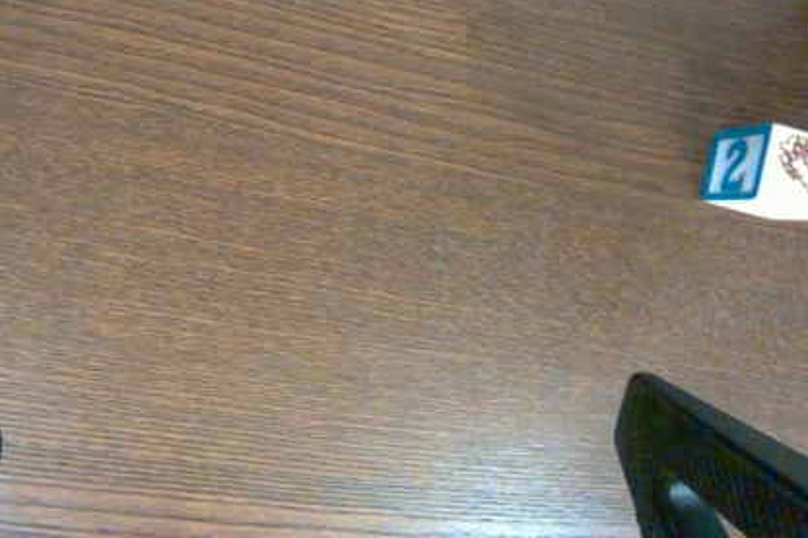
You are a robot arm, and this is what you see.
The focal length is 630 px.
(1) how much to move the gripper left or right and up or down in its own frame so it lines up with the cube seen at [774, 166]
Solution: Move the gripper 171 millimetres to the right and 21 millimetres down.
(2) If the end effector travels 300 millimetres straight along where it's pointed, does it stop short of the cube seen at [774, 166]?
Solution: No.
